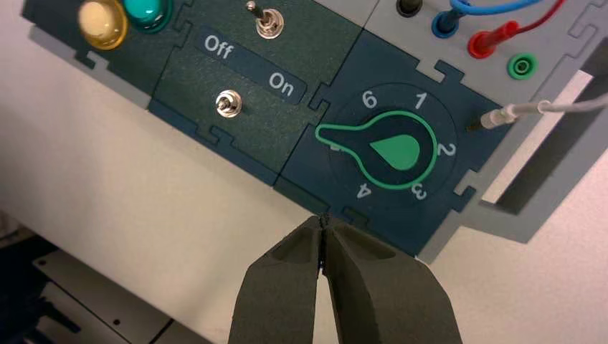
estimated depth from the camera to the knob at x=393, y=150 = 16.1 cm.
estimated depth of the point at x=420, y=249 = 18.7 cm.
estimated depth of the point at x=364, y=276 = 7.9 cm.
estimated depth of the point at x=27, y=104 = 31.9 cm.
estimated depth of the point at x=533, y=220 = 17.5 cm.
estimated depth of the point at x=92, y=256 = 33.7 cm.
